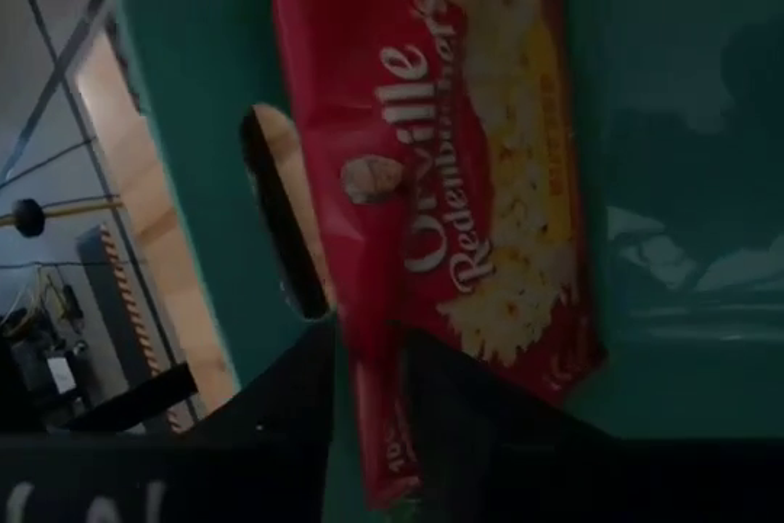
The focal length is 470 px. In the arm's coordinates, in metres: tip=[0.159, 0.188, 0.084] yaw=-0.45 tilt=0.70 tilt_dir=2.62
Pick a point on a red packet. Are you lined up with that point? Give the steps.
Red packet: at (471, 189)
Spot straight below the gripper: (372, 348)
Gap right in the image ≈ 0.008 m
Gap up in the image ≈ 0.034 m
Image right, in the arm's axes = (cos(yaw), sin(yaw)) = (cos(-0.45), sin(-0.45)) = (0.900, -0.435)
Image up, in the arm's axes = (-sin(yaw), cos(yaw)) = (0.435, 0.900)
Move = gap right * image right + gap up * image up = 0.008 * (0.900, -0.435) + 0.034 * (0.435, 0.900) = (0.022, 0.027) m
New position = tip + move = (0.159, 0.188) + (0.022, 0.027) = (0.181, 0.215) m
Distance to move = sqrt(0.022^2 + 0.027^2) = 0.035 m
Lined up (within 0.02 m)? 0.035 >= 0.02, so no
